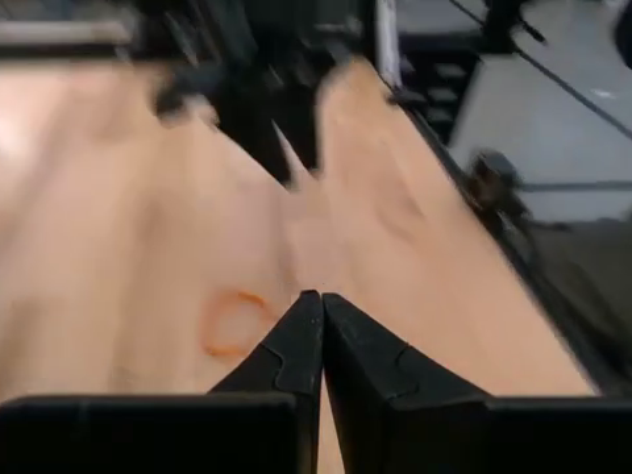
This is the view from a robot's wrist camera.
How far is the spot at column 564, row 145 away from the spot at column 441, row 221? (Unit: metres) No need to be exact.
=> 2.33 metres
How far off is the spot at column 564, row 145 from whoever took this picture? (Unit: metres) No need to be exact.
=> 2.37 metres
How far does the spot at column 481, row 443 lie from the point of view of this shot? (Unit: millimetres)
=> 37 millimetres
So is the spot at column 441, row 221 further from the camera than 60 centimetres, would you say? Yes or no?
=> No
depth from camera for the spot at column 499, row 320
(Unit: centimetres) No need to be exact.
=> 35 centimetres
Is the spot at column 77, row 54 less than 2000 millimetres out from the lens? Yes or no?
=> Yes
